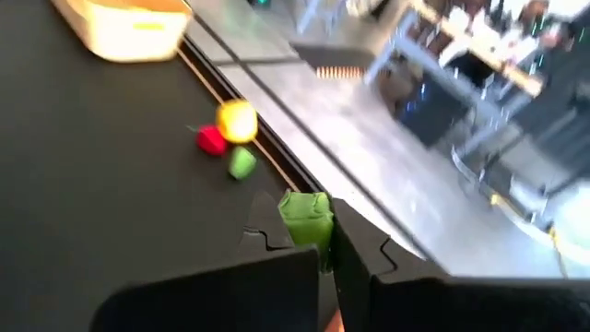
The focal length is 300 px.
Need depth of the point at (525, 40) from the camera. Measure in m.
approximately 2.40m

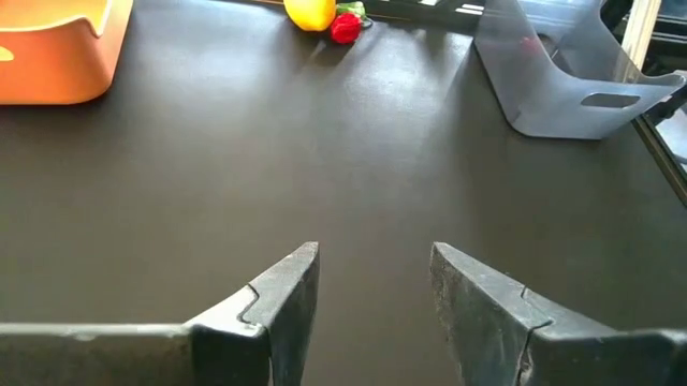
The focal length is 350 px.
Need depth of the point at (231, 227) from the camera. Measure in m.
approximately 0.26m

